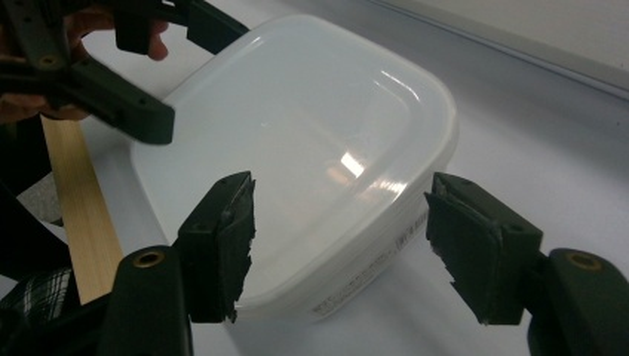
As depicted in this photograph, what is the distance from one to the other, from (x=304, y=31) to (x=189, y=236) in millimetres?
131

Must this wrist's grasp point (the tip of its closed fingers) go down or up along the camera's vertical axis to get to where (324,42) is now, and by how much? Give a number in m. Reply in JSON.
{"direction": "up", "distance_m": 0.072}

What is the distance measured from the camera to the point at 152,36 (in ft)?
0.613

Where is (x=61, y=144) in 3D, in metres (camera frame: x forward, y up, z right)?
(0.305, 0.032, -0.241)

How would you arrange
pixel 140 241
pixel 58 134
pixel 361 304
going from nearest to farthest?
pixel 361 304, pixel 140 241, pixel 58 134

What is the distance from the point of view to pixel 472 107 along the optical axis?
0.604 ft

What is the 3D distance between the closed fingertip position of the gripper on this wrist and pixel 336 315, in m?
0.068

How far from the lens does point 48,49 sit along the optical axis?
12.3 centimetres

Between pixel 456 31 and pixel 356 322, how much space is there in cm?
19.1

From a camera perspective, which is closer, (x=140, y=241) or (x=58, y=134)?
(x=140, y=241)

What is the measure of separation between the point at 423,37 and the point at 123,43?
0.628 feet

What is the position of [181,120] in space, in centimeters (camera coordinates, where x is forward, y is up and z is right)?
(16.6, 2.9, -6.8)

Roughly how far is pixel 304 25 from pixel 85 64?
0.097 meters

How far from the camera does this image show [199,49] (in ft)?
0.991

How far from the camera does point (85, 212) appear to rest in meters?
0.242

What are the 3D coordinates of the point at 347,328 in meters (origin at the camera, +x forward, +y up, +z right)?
(0.145, -0.068, 0.015)

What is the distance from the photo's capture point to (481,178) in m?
0.162

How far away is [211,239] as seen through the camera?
0.204ft

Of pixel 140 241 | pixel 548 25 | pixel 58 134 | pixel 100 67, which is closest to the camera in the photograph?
pixel 100 67

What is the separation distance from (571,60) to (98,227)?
1.016ft

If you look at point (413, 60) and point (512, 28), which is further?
point (413, 60)

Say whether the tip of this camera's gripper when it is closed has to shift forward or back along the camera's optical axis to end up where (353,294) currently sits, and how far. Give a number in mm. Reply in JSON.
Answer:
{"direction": "forward", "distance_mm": 36}

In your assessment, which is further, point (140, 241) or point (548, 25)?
point (140, 241)

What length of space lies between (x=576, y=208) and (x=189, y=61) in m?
0.304

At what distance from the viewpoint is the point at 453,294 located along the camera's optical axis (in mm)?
139

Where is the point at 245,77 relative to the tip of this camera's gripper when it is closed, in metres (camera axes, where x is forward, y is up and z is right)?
(0.051, 0.057, -0.044)

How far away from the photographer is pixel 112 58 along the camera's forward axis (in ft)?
1.130
